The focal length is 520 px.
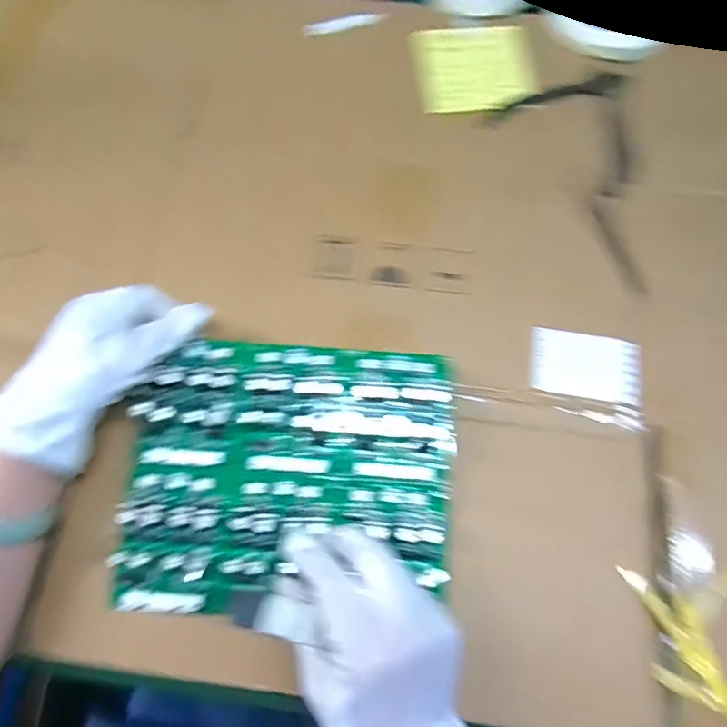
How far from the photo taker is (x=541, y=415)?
1.226ft

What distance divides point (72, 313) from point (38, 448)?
8.4 centimetres

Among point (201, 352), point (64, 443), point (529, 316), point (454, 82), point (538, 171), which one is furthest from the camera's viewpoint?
point (454, 82)

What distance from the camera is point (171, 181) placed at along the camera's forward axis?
453mm

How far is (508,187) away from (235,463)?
313 millimetres

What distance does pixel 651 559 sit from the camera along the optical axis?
0.344m

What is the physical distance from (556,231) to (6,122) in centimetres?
47.4

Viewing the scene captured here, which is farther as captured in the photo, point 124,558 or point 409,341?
point 409,341

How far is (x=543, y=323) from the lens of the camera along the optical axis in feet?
1.319

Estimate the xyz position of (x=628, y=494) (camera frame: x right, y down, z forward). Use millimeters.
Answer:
(179, 89, 356)

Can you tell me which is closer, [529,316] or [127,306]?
[127,306]

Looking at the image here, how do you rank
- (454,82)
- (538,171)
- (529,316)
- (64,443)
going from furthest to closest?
(454,82), (538,171), (529,316), (64,443)

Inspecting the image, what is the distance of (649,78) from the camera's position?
49.0 cm

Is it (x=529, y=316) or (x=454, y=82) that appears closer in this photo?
(x=529, y=316)

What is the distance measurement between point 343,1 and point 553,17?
0.694 feet

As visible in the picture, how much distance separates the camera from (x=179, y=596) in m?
0.326

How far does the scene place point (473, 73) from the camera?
1.618 ft

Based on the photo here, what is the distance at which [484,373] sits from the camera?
0.394 metres

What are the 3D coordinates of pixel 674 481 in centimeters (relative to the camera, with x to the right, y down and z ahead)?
(25.7, 9.7, 43.3)

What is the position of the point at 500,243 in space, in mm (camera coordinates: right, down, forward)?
(110, -97, 424)

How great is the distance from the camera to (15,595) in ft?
1.044

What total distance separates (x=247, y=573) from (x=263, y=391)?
0.112 meters

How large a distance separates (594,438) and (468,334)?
0.116 meters
